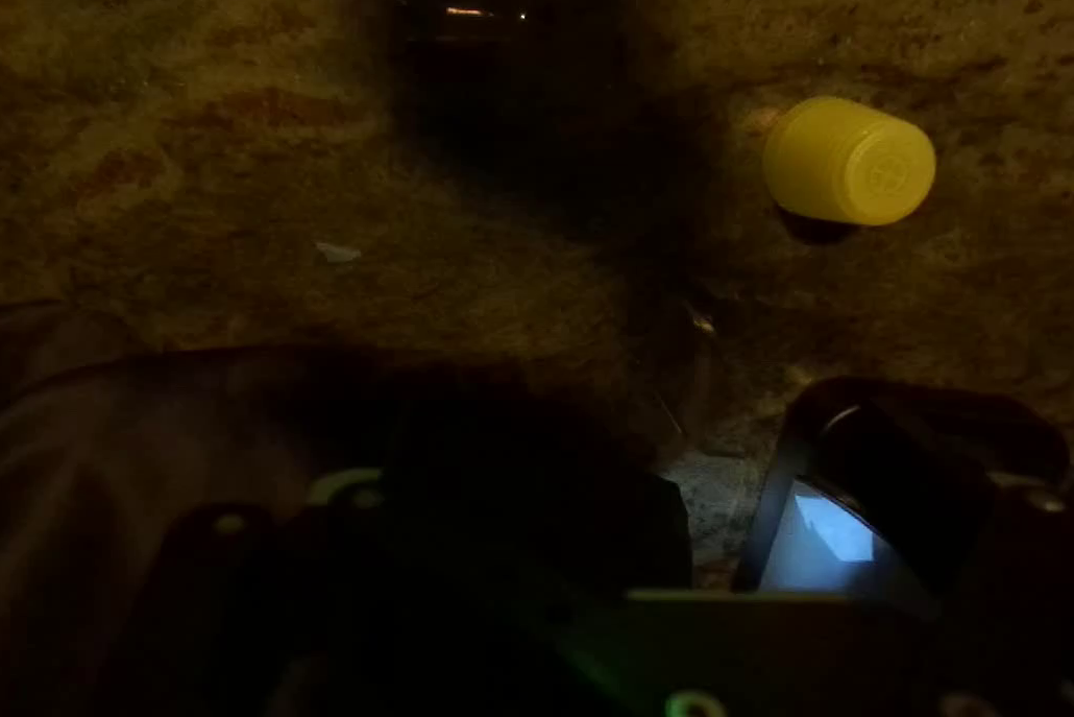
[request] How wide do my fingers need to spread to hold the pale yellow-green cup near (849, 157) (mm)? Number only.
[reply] 68
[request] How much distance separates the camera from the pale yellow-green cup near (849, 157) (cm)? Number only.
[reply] 42.0
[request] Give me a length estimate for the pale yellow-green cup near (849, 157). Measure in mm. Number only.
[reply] 99
